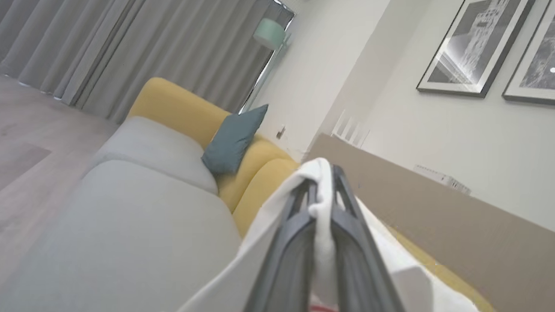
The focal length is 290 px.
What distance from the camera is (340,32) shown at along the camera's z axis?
7.057 feet

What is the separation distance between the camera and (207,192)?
143.2cm

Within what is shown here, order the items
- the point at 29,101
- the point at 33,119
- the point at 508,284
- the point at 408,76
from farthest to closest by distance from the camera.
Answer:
the point at 29,101, the point at 33,119, the point at 408,76, the point at 508,284

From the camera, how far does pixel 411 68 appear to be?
1695mm

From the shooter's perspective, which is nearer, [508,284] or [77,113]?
[508,284]

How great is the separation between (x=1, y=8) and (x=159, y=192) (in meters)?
2.876

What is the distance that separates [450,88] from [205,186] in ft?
4.270

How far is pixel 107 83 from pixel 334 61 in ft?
7.630

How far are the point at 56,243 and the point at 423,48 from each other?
188.9 cm

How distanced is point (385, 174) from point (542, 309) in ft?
2.210

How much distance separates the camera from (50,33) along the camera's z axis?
283.7 cm

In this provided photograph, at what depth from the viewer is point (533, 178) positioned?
2.934 feet

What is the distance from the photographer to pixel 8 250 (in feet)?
3.402

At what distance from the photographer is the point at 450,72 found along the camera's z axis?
1382 millimetres

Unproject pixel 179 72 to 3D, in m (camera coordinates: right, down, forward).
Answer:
(-1.032, -0.895, 3.275)

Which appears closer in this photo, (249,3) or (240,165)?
(240,165)

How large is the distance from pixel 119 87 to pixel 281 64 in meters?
1.640

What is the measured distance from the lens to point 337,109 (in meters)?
1.780

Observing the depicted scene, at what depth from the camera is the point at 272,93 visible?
9.380 feet

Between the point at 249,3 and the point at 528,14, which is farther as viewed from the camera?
the point at 249,3

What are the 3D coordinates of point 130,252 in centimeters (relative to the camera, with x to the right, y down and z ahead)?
(-32.8, 21.7, 71.3)

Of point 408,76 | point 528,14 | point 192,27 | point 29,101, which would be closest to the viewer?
point 528,14

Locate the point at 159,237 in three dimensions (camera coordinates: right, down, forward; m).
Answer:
(-0.309, 0.215, 0.829)
